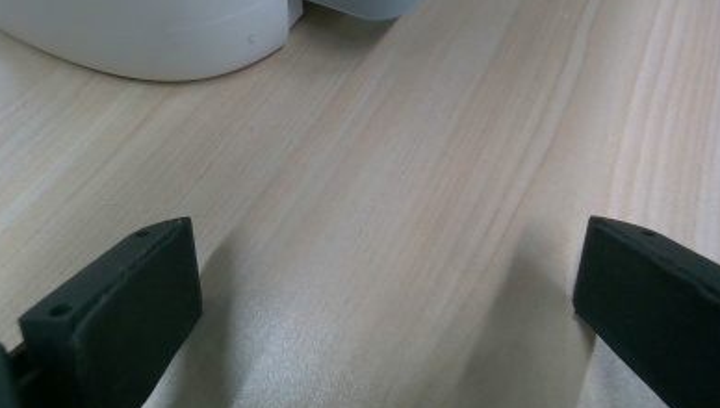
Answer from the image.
depth to the spot at <474, 190> (inches) = 4.7
depth to the spot at <219, 258> (inches) = 4.2
depth to the spot at <195, 26> (inches) = 4.5
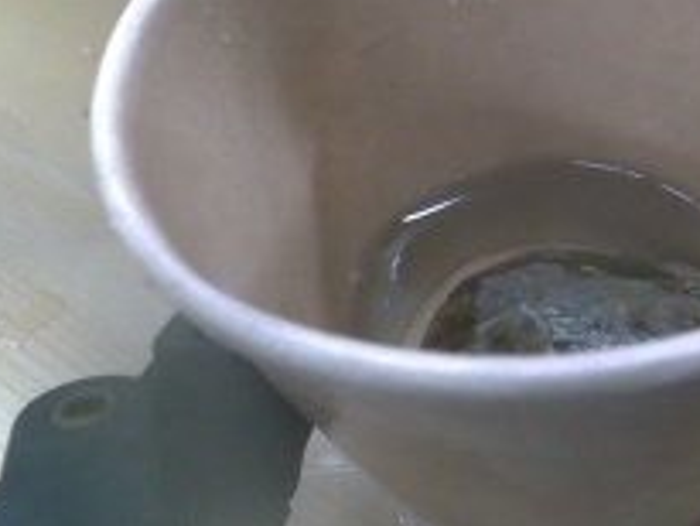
depth to the spot at <11, 251> (inches) = 7.0
depth to the spot at <114, 288> (inches) = 6.4
depth to the spot at <83, 29> (inches) = 5.1
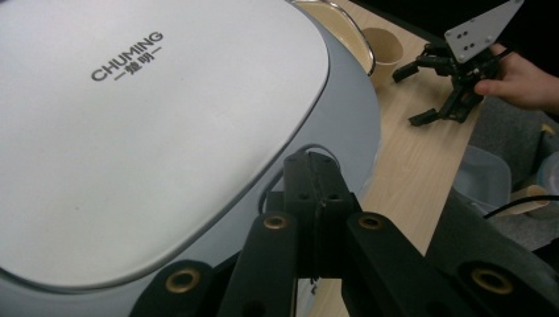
depth to the spot at <481, 190> (inches) = 41.9
depth to the spot at <58, 274> (inches) = 3.6
depth to the spot at <20, 285> (inches) = 3.5
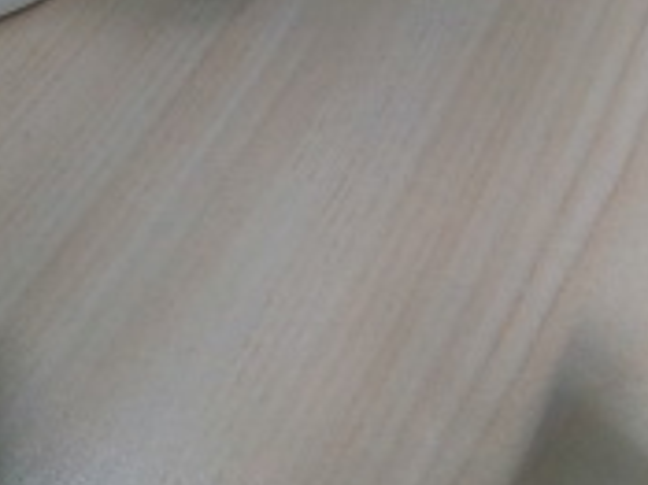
depth to the spot at <590, 64> (inches) = 5.7
depth to the spot at <401, 316> (inches) = 4.6
depth to the spot at <157, 316> (inches) = 4.4
